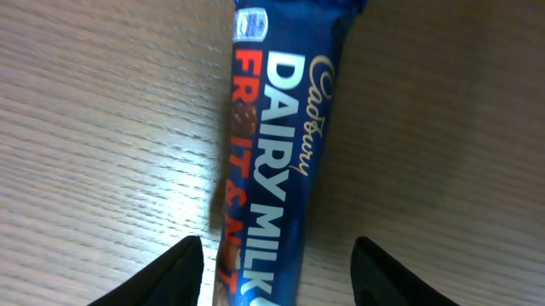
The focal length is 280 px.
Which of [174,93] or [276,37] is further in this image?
[174,93]

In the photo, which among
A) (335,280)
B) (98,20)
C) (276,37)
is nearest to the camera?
(276,37)

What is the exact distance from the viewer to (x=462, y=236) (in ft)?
0.34

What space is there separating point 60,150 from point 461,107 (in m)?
0.14

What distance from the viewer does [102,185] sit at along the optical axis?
103 mm

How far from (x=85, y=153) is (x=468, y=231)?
14.6 centimetres

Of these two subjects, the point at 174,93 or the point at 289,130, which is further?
the point at 174,93

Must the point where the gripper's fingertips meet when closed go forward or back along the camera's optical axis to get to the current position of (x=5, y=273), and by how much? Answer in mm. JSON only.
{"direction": "forward", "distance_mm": 19}

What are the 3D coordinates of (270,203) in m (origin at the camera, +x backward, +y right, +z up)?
(-0.076, -0.001, -0.014)

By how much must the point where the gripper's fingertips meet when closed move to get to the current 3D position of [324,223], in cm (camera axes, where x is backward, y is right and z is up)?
(-0.9, 2.0, 0.7)

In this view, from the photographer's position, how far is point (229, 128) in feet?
0.32

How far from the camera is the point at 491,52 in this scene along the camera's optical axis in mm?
88

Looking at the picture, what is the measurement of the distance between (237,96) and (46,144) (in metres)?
0.08

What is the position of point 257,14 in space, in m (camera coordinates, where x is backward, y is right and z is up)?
(-0.067, -0.004, 0.034)

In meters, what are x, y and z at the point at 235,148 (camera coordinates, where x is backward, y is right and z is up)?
(-0.076, -0.011, 0.001)

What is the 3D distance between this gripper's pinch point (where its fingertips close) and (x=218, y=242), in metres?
0.03

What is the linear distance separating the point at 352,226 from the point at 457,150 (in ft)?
0.15

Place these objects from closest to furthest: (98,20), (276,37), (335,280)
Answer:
(276,37), (98,20), (335,280)

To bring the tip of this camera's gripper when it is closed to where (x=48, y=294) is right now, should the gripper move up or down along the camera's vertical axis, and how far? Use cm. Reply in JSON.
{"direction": "down", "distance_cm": 2.7}

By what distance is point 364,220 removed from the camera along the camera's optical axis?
0.341 ft

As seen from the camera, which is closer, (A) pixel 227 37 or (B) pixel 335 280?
(A) pixel 227 37

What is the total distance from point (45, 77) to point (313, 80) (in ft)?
0.30

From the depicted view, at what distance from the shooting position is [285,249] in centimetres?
7.9

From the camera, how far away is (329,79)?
7.2 cm

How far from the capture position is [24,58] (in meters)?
0.09

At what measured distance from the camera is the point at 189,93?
9.4cm

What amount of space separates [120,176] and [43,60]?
46 millimetres
